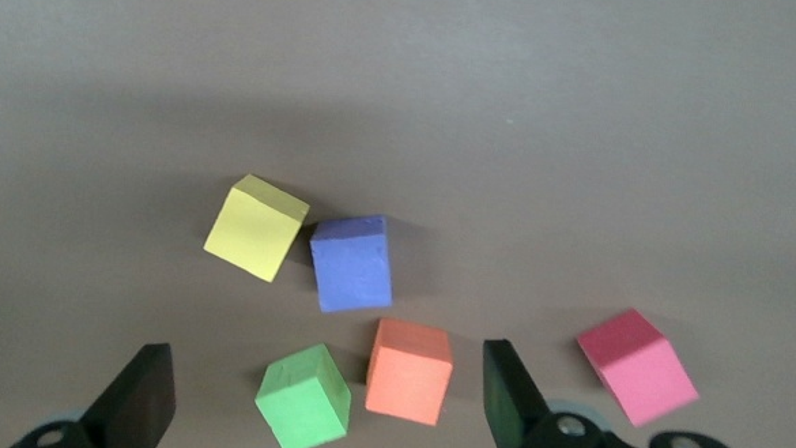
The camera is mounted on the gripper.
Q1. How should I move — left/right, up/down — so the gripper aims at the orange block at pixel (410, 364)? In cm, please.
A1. right: 5, down: 14

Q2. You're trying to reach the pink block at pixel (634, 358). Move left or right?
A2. right

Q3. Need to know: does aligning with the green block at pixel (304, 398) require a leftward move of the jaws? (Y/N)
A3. Y.

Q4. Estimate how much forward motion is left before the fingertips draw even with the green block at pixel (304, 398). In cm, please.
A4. 26

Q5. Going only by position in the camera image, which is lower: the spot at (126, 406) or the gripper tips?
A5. The spot at (126, 406).

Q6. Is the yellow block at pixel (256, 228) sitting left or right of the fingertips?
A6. left

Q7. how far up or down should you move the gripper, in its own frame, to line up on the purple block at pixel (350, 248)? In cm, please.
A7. down: 4

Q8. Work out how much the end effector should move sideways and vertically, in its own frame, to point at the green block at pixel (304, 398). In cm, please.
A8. left: 4, down: 18

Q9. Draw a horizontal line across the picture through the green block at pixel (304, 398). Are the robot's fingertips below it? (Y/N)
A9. N.

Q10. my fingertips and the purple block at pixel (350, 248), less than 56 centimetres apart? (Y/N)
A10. Y.

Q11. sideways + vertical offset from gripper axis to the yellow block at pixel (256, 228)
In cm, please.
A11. left: 7, down: 3

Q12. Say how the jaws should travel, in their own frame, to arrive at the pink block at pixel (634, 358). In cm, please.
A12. right: 24, down: 14, forward: 25

